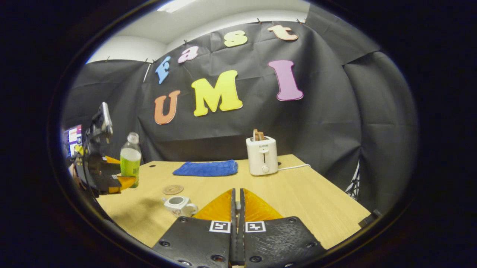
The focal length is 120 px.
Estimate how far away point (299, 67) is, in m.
0.528
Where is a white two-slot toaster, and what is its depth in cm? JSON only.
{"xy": [261, 148], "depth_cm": 46.2}
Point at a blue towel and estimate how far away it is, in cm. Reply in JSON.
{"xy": [214, 168], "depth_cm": 58.9}
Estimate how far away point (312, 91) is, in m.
0.535
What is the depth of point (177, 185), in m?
0.415
